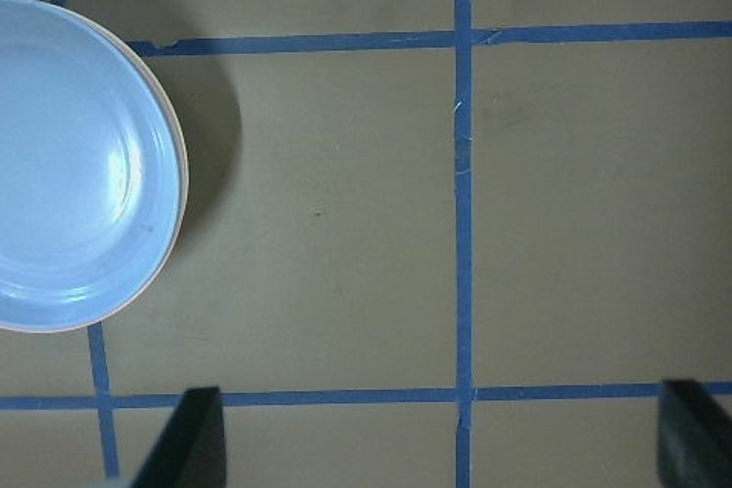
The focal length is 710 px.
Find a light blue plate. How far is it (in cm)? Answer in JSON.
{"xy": [37, 154], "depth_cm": 44.6}
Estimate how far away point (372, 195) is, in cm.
45.7
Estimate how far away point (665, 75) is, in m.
0.44
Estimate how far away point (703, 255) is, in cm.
45.8
